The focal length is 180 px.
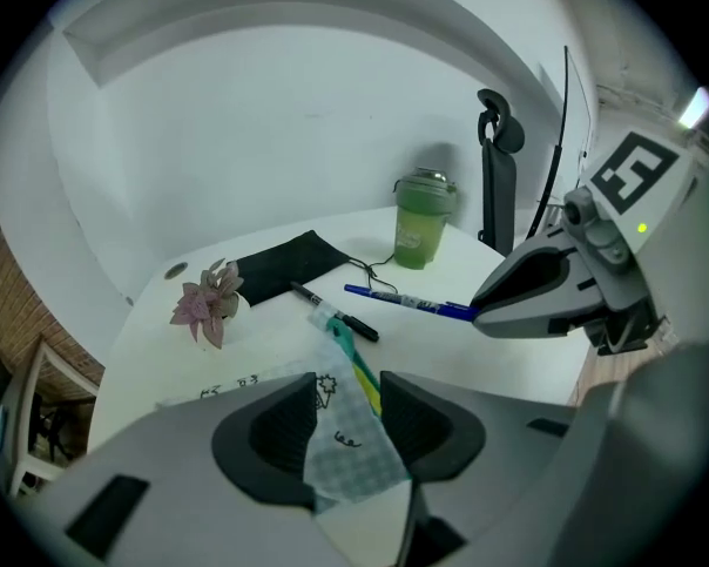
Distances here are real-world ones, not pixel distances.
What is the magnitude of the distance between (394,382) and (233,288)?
0.169 meters

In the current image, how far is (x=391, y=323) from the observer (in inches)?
8.21

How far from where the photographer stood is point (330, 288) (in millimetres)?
259

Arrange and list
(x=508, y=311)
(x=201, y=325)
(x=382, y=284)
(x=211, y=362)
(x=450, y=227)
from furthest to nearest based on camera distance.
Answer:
(x=450, y=227)
(x=382, y=284)
(x=211, y=362)
(x=201, y=325)
(x=508, y=311)

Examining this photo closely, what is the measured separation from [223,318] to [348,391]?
0.130 metres

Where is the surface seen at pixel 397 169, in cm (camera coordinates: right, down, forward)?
(14.7, -38.9, 53.8)

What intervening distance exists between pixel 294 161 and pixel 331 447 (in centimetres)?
56.5

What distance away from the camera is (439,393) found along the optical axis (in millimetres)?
71

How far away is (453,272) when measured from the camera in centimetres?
28.6

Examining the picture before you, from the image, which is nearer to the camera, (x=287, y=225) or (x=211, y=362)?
(x=211, y=362)

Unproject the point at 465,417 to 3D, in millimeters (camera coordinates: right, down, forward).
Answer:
(43, 51, 51)

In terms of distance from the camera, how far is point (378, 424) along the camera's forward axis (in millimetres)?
93

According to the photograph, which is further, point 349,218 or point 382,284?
point 349,218

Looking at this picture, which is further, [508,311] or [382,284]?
[382,284]

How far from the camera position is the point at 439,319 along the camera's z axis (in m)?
0.210

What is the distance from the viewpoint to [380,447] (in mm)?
83

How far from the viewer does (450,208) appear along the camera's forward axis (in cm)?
22.4

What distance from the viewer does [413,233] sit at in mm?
253

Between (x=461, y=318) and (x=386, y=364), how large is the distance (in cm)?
8.5

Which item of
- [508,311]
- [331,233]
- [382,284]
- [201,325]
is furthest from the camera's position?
[331,233]

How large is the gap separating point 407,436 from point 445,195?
10.10 inches

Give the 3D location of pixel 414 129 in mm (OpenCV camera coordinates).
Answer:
(208, -522, 476)

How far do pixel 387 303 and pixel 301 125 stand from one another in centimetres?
50.0
